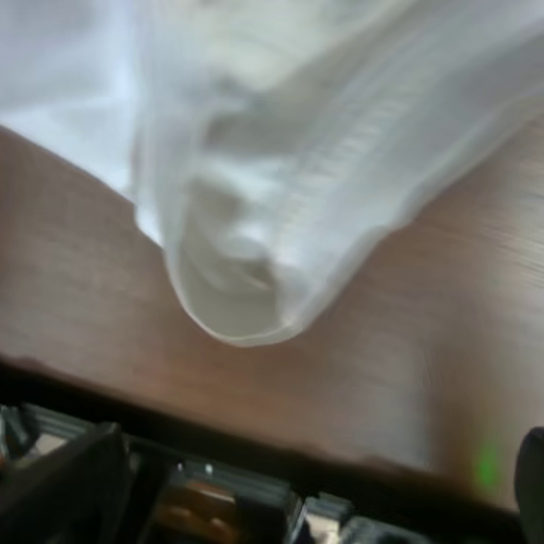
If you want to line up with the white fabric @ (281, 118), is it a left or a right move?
left
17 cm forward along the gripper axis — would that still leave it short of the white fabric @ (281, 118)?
no
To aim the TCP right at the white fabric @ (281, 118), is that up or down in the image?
up
